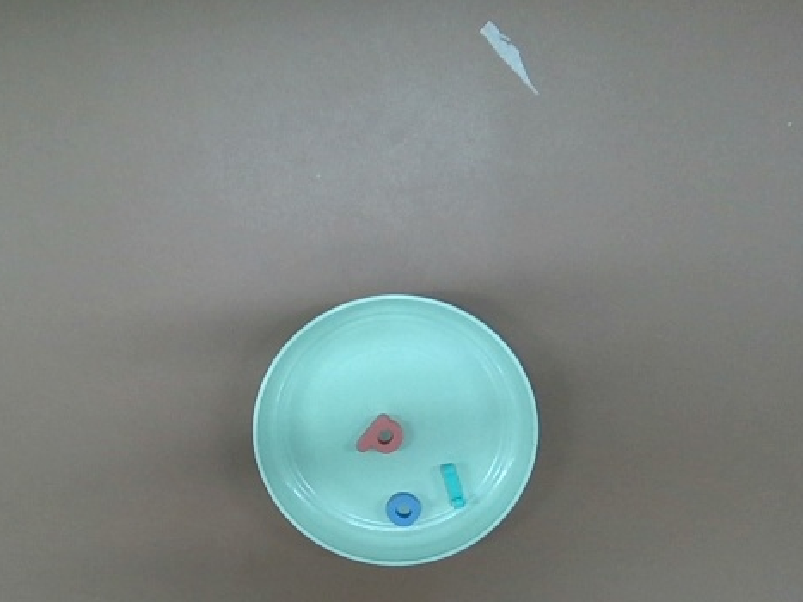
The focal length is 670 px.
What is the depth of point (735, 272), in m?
0.446
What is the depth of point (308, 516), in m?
0.494
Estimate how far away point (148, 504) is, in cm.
52.1
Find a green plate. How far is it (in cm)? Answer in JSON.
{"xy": [415, 360], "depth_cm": 47.3}
